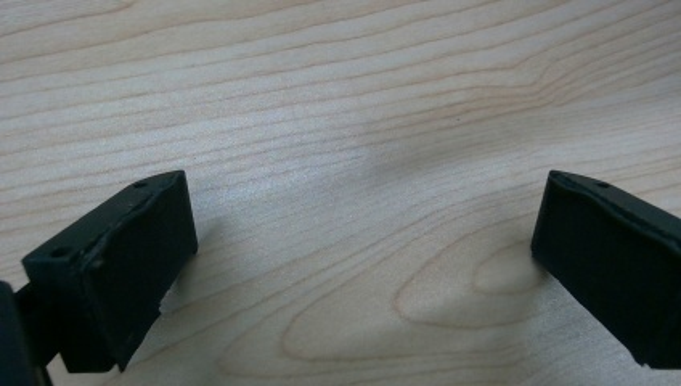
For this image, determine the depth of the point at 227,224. 94 millimeters
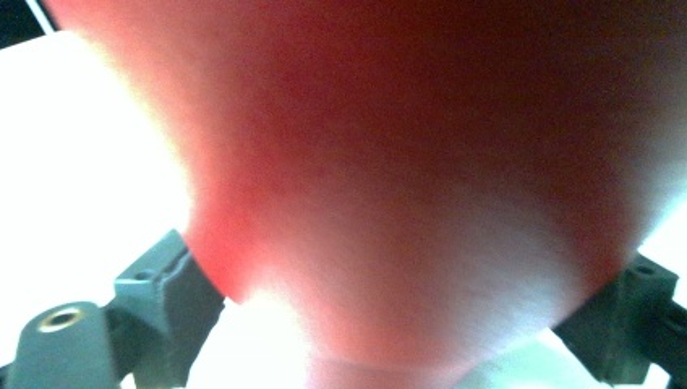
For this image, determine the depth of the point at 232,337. 135 millimeters
